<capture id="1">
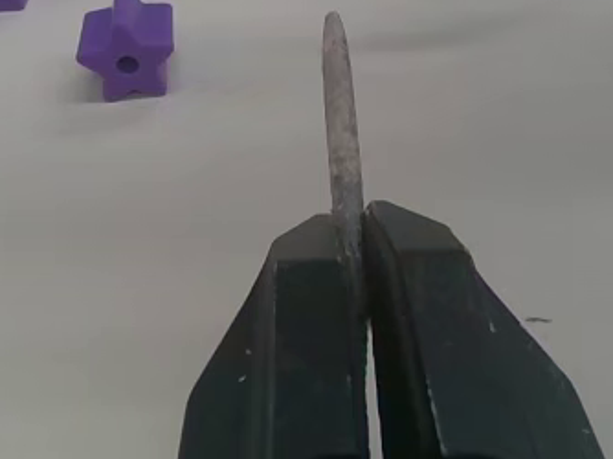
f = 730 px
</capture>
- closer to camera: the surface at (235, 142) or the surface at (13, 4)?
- the surface at (235, 142)
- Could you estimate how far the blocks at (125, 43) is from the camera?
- approx. 239 millimetres
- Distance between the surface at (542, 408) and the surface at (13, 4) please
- approx. 297 millimetres
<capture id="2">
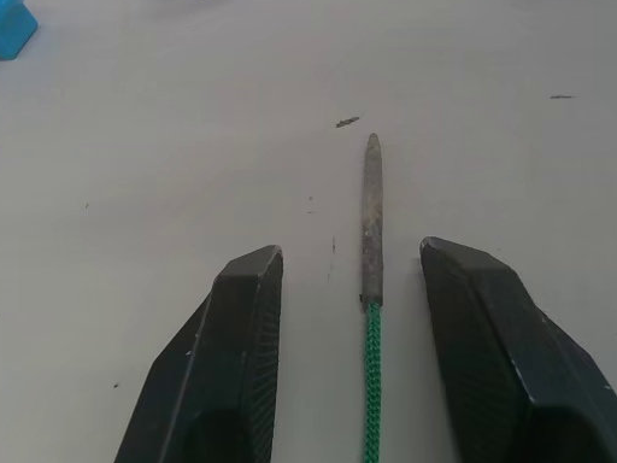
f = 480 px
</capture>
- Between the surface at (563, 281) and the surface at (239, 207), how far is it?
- approx. 78 millimetres
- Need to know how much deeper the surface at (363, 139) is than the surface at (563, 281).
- approx. 36 millimetres
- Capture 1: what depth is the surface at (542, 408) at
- approx. 66 millimetres
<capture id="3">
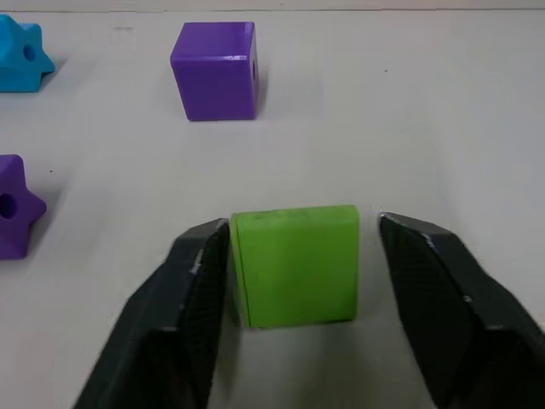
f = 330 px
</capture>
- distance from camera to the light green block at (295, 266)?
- approx. 85 millimetres
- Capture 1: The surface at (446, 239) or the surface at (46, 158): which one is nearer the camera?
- the surface at (446, 239)
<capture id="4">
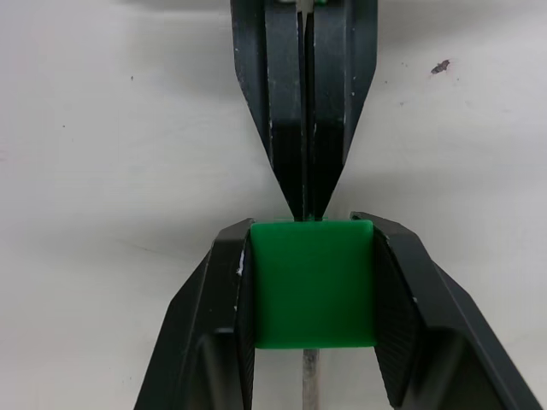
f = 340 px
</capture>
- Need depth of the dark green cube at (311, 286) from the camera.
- approx. 76 millimetres
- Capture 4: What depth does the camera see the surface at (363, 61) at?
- approx. 75 millimetres
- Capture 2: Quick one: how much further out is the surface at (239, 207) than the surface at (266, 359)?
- approx. 49 millimetres
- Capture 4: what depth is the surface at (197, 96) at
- approx. 105 millimetres
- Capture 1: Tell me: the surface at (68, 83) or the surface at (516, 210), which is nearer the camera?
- the surface at (516, 210)
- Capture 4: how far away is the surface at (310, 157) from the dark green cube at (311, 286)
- approx. 32 millimetres
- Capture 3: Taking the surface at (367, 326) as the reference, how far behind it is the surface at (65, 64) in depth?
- approx. 85 millimetres
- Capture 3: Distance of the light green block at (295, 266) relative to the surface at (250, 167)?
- approx. 46 millimetres
